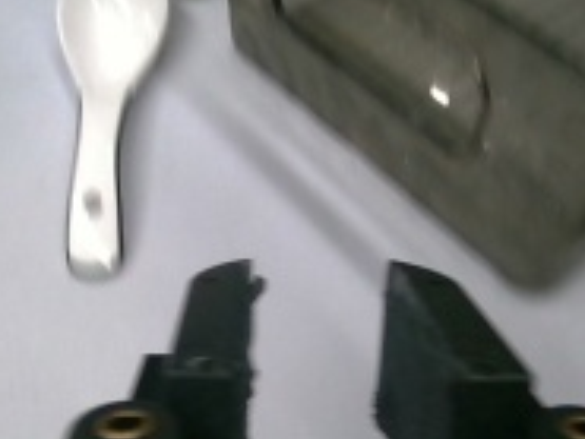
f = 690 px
Is the point at (71, 52) nearer to the camera than the point at (150, 282), or the other way round?
=> The point at (150, 282).
Distance, the point at (564, 159) to the point at (368, 93)?
=> Around 6.6 cm.
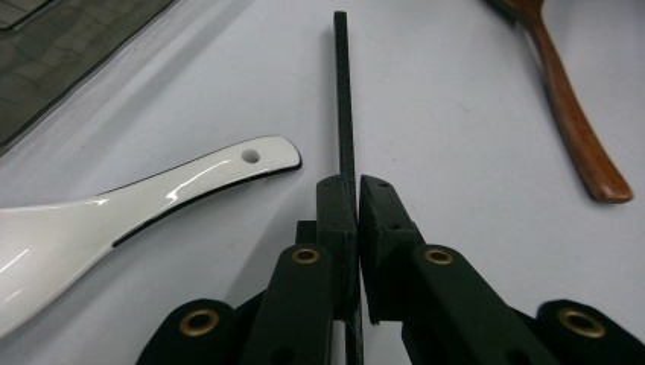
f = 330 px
Is the point at (245, 161) nearer to the camera than the point at (420, 169), or the other way round?
=> The point at (245, 161).
Distance, the point at (245, 161) to the point at (57, 260)?
=> Around 6.3 cm.
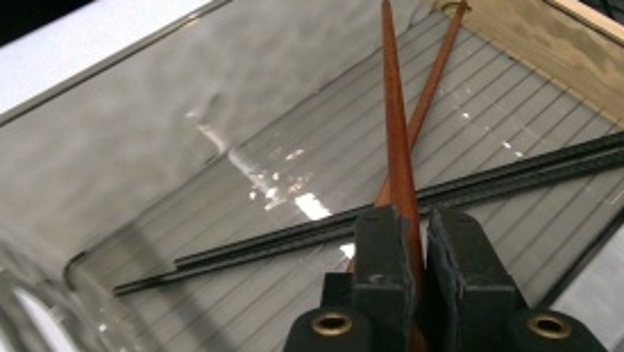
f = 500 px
Is the point at (32, 132) nearer to the camera than the point at (343, 248), or the other way round?
=> The point at (32, 132).
Distance, the point at (73, 325) to the point at (597, 189)?
=> Around 22.2 cm.
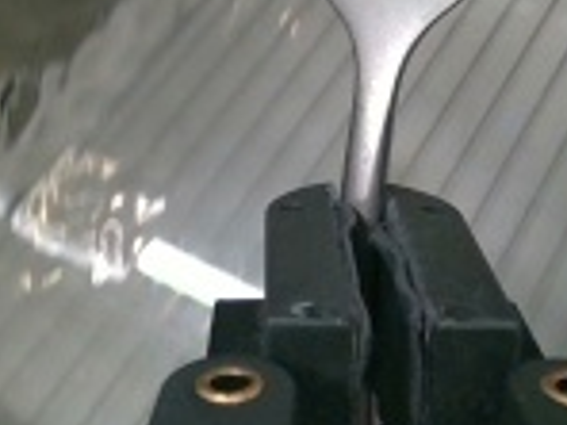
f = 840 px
Is the point at (82, 128) nearer to the camera than the point at (97, 380), or the other way round?
=> The point at (97, 380).
Distance, the point at (97, 380) to the point at (70, 9)?
=> Around 8.6 cm.
